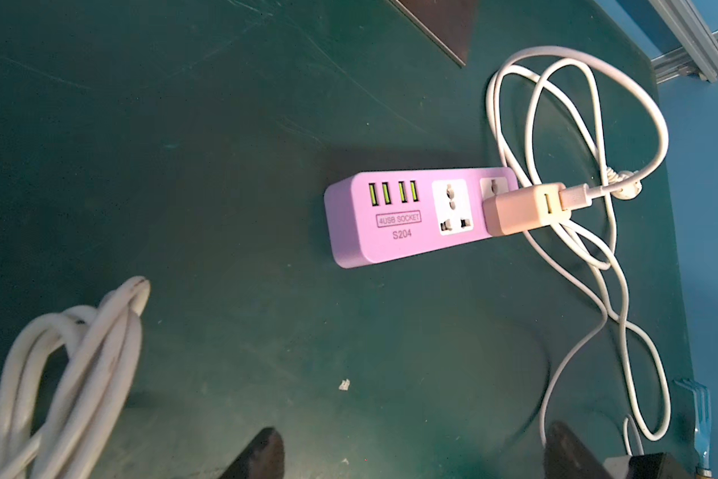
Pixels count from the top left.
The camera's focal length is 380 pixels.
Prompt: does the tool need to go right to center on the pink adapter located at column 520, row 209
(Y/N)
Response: Y

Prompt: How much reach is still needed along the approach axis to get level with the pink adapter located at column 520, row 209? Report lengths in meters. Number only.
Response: 0.160

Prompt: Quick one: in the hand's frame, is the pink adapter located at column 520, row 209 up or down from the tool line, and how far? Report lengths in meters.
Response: down: 0.022

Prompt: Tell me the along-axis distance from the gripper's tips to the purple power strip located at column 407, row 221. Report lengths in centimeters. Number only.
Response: 13.8

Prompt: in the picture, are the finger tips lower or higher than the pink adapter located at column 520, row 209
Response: lower

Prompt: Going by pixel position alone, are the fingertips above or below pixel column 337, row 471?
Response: above

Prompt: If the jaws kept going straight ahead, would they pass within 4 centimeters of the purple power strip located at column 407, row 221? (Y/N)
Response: Y

